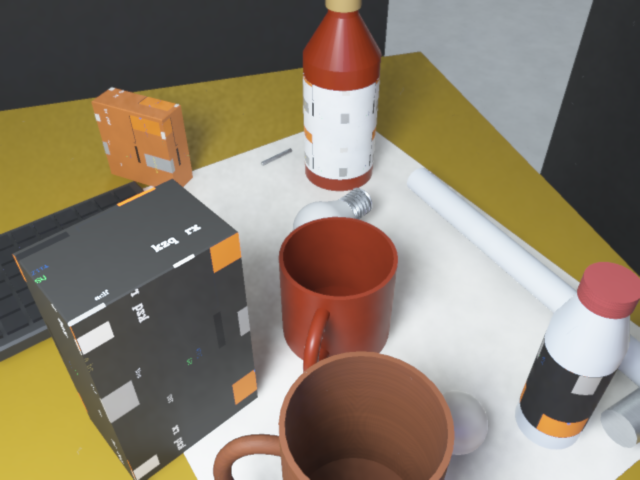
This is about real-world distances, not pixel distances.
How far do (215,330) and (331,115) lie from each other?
0.26 metres

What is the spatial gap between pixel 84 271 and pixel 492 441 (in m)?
0.28

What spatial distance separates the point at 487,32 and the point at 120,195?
2.48 metres

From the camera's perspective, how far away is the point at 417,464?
352 millimetres

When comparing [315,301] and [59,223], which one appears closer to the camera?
[315,301]

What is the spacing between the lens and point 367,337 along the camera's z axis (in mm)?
429

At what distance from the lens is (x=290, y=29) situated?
0.91 meters

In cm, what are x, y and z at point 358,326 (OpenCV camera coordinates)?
(2.6, 5.9, 41.5)

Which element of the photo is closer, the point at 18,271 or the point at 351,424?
the point at 351,424

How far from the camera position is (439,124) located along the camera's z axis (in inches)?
27.42

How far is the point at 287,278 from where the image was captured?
0.41 metres

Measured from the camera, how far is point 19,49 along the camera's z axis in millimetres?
816

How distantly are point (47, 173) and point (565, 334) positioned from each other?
51.9 cm

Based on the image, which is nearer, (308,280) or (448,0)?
(308,280)

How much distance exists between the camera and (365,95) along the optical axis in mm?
538

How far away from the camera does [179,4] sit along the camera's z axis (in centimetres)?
84.1

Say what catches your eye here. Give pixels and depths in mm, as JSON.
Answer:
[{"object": "box", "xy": [148, 321], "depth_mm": 309}]

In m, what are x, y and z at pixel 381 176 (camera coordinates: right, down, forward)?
(0.063, -0.065, 0.621)
